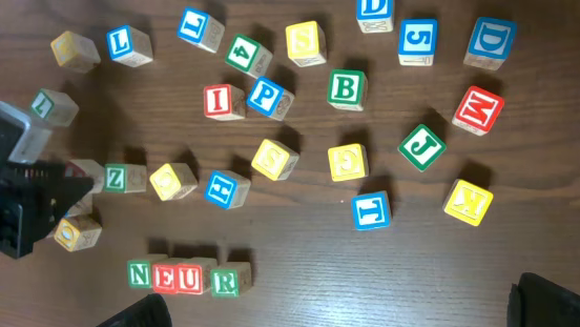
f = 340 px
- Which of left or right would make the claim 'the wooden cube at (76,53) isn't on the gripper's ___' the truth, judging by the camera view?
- right
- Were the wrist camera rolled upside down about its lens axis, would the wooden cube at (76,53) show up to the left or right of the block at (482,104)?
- right
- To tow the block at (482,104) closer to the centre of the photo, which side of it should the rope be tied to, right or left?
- left
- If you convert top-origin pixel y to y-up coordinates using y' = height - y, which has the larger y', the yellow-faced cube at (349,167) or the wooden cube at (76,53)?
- the wooden cube
